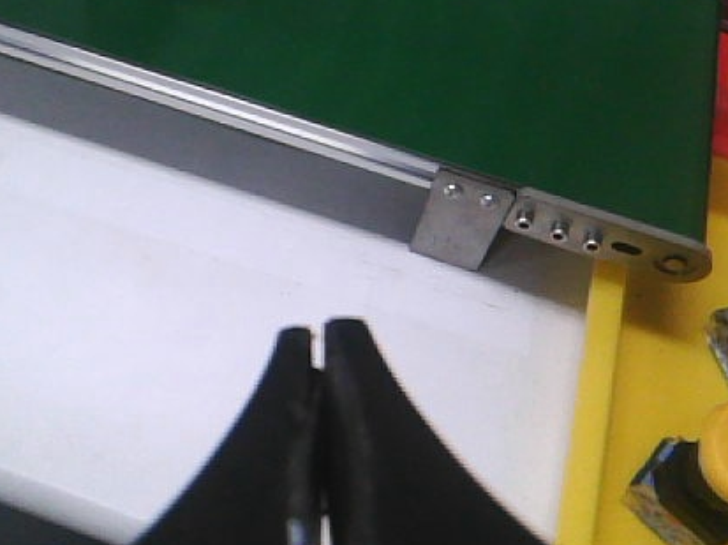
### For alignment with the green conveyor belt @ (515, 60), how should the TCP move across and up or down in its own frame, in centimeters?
8.5 centimeters right; 2.7 centimeters down.

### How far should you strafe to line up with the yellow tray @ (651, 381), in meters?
0.142 meters right.

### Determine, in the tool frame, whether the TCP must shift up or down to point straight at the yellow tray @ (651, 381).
Down.

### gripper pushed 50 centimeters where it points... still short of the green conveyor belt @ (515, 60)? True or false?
False.

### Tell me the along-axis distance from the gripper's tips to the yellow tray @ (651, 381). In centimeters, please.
22.5 centimeters.

